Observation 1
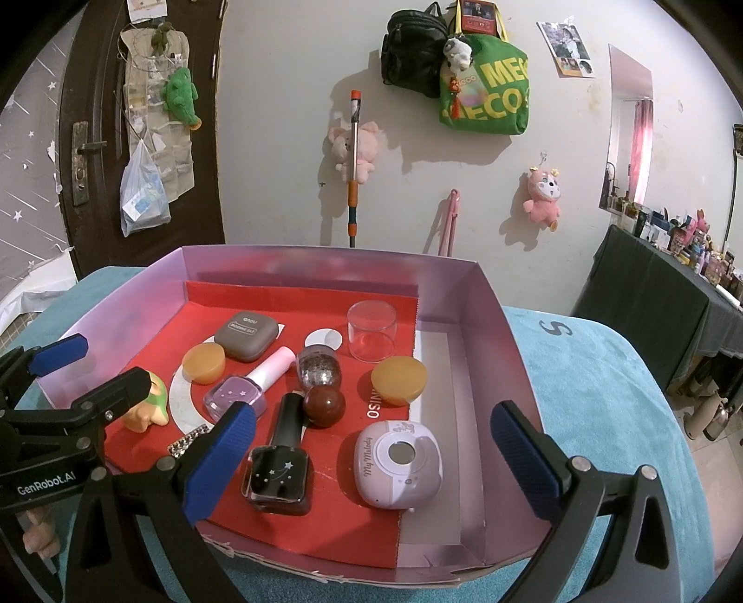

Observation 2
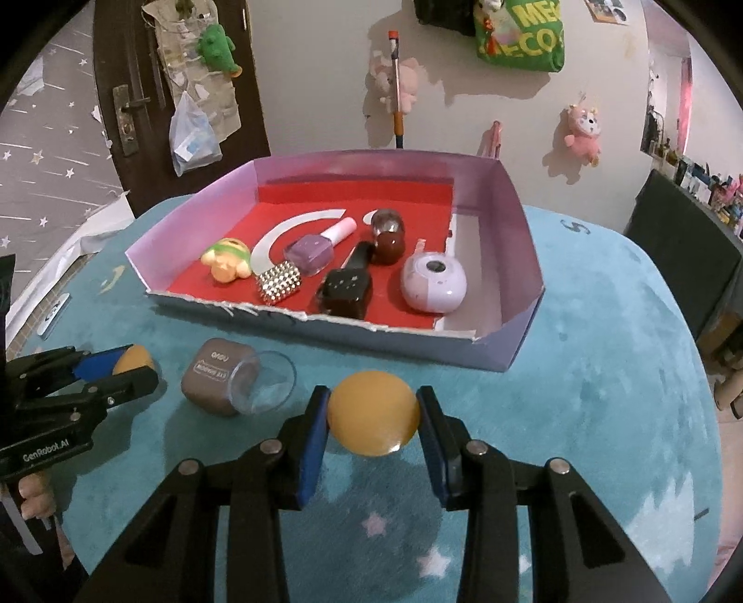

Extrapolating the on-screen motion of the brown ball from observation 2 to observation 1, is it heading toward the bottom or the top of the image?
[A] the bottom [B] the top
A
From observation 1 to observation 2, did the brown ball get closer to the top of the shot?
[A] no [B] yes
B
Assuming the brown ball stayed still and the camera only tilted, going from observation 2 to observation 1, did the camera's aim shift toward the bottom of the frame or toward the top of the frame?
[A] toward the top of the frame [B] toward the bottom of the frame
A
